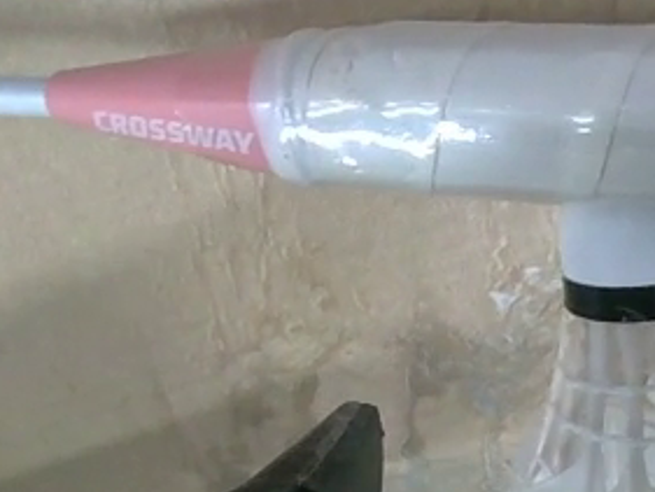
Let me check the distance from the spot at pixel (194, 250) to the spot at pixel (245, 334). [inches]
~0.9 inches.
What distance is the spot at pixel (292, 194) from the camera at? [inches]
~8.2 inches.
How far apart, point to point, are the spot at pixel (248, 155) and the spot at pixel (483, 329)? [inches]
~2.6 inches.
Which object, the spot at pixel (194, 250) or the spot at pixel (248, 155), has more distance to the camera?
The spot at pixel (194, 250).
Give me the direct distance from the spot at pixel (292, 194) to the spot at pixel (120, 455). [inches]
~4.0 inches.
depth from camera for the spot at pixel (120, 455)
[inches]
~10.7 inches.
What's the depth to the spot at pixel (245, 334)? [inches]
~9.1 inches.
